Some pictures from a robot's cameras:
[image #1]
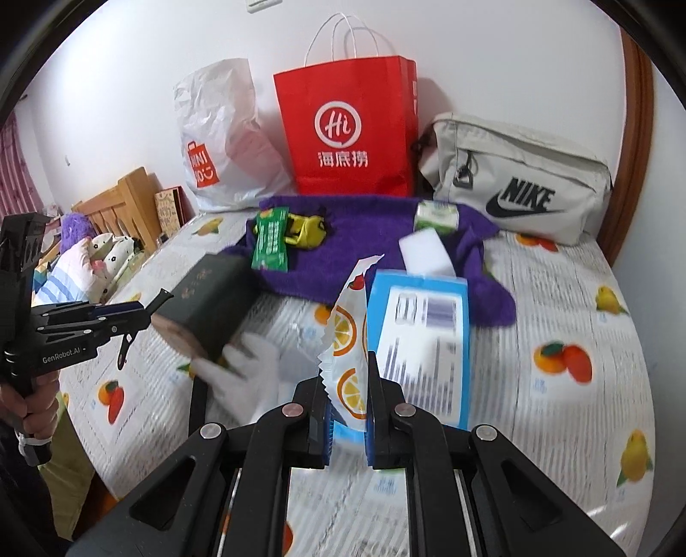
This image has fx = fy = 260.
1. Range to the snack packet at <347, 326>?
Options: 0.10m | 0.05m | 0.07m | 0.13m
0.10m
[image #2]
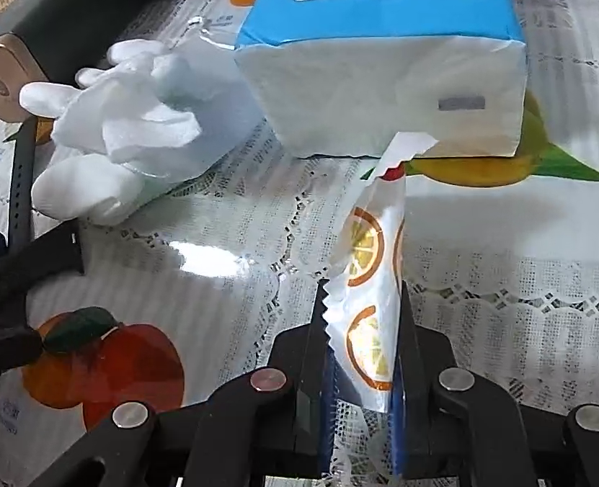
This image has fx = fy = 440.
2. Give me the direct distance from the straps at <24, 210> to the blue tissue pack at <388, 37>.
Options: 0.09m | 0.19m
0.19m
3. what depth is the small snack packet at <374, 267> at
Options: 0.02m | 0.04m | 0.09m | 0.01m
0.09m
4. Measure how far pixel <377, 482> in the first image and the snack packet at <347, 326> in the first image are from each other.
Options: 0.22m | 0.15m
0.15m
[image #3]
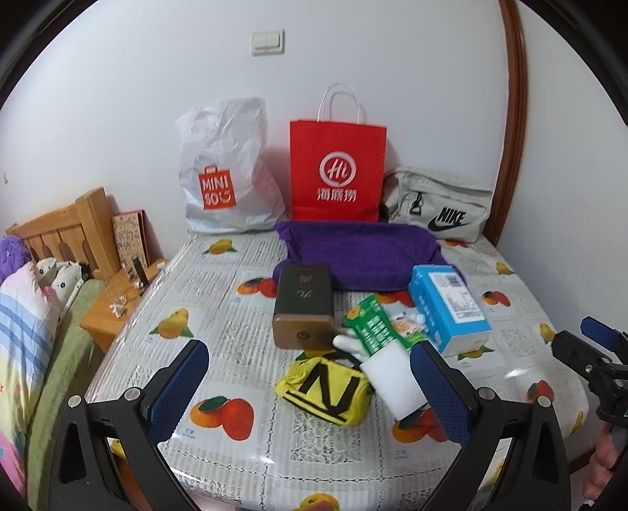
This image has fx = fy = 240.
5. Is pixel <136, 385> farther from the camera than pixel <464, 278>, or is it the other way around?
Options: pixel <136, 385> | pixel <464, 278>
pixel <464, 278>
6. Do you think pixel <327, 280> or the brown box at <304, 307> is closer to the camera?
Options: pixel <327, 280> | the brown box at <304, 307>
the brown box at <304, 307>
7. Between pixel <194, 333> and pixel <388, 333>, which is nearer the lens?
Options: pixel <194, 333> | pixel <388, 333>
pixel <388, 333>
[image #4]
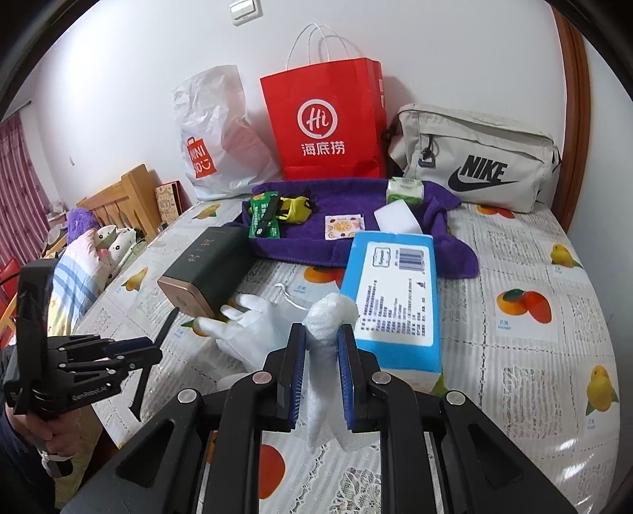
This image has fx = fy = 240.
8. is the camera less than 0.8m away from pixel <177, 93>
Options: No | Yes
Yes
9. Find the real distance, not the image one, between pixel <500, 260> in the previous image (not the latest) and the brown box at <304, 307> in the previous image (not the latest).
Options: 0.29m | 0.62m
0.62m
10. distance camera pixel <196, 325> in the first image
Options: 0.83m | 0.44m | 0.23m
0.23m
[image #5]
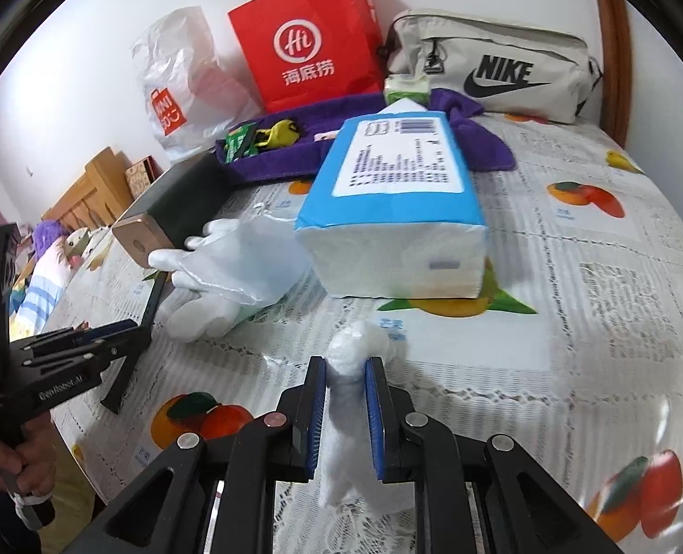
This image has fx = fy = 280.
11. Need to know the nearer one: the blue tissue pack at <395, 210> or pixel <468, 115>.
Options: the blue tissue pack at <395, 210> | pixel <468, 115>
the blue tissue pack at <395, 210>
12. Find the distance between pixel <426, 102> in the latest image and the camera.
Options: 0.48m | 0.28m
0.28m
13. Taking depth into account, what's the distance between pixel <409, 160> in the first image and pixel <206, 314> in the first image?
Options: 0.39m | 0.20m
0.39m
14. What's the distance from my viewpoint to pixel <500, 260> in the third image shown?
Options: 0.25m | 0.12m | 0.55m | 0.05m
0.55m
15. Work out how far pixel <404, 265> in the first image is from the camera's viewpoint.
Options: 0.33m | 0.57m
0.33m
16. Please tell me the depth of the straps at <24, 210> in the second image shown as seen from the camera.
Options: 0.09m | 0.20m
0.20m
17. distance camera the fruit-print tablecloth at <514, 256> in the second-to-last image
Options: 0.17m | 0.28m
0.28m
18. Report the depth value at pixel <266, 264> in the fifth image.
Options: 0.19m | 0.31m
0.19m
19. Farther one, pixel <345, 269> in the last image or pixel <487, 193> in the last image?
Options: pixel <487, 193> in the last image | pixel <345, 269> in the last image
pixel <487, 193> in the last image
